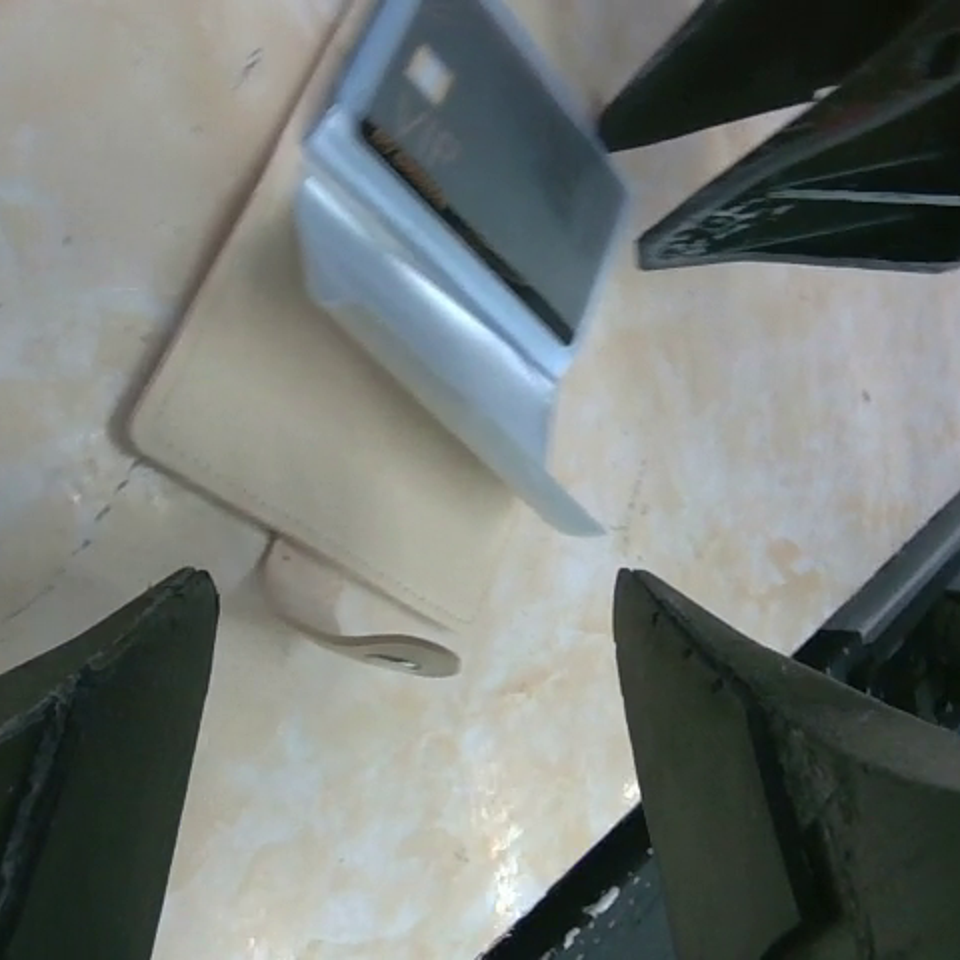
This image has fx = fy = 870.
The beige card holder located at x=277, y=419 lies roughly 5.7 cm from the fingertips.
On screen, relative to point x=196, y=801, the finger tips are higher.
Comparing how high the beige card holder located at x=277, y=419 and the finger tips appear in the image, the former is higher.
